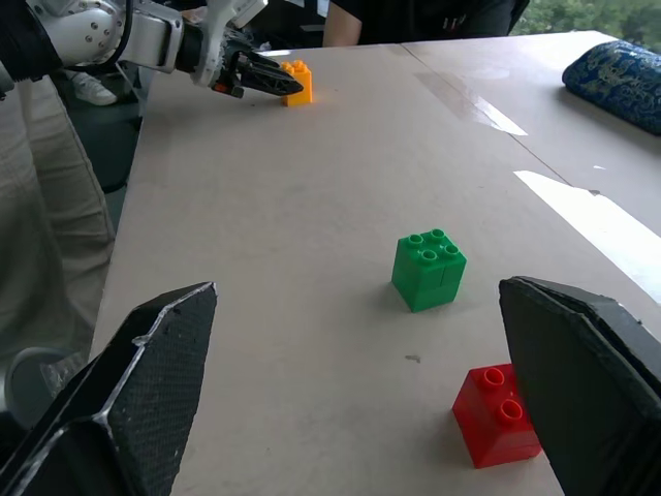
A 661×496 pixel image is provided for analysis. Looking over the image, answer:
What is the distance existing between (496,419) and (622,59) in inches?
18.27

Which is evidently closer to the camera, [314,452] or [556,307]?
[556,307]

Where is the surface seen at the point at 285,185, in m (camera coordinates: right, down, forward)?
(-0.036, -0.054, 0.353)

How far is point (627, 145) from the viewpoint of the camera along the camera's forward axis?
0.393 metres

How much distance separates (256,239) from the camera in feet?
0.988

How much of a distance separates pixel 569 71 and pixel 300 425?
0.513 meters

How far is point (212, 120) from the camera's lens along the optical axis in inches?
17.63

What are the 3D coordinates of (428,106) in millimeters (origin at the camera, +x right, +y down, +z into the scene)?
(116, -161, 465)

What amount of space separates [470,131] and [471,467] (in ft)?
1.101

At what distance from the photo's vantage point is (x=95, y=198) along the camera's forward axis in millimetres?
792

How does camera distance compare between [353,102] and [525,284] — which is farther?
[353,102]

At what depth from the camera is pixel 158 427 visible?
0.068 m

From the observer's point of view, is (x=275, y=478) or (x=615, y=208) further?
(x=615, y=208)

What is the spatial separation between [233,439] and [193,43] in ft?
1.226

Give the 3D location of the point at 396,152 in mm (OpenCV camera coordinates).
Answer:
(67, -91, 390)

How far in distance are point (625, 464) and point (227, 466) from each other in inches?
6.64

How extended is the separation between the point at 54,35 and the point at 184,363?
37.4cm

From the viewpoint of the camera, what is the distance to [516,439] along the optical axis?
16.4 centimetres

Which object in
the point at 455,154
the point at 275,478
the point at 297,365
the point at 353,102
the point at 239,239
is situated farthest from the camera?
the point at 353,102

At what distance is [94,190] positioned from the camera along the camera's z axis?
779mm

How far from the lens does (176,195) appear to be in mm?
345

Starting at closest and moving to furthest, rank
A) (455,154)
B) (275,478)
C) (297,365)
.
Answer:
(275,478), (297,365), (455,154)

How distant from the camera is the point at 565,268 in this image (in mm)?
273
